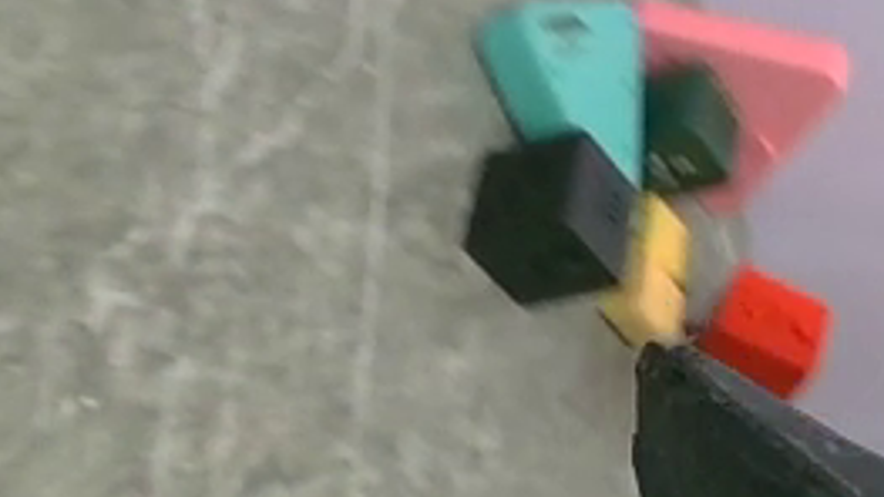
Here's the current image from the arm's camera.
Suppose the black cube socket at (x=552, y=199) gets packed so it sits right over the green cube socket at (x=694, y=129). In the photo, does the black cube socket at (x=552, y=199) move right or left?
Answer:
right
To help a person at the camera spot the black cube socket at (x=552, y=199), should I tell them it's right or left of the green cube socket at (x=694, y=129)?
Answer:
left
